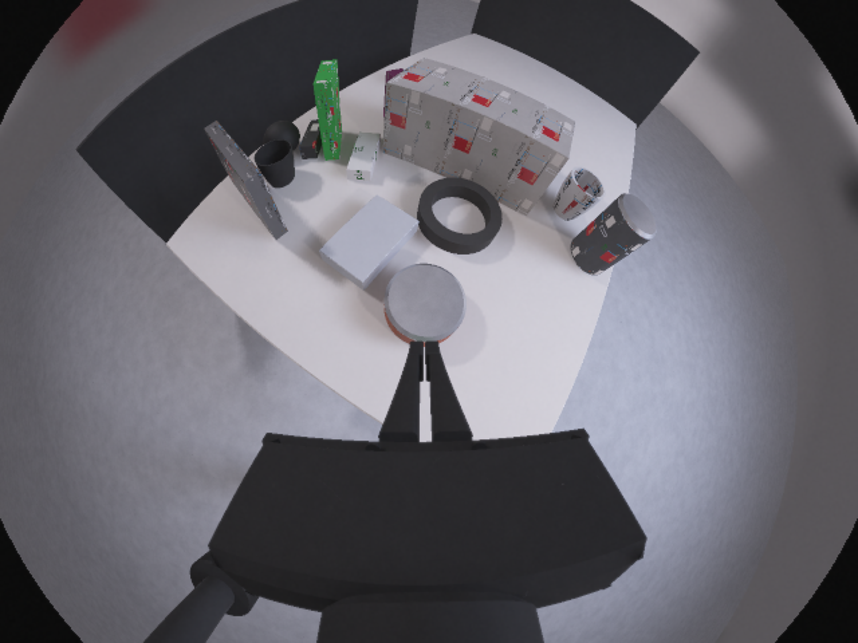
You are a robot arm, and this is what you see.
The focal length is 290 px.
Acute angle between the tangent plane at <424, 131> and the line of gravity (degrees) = 0°
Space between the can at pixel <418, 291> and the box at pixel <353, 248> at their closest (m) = 0.023 m
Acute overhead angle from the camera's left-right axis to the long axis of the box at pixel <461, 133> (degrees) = 24°
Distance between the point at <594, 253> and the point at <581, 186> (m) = 0.123 m
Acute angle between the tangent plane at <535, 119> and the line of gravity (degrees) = 90°
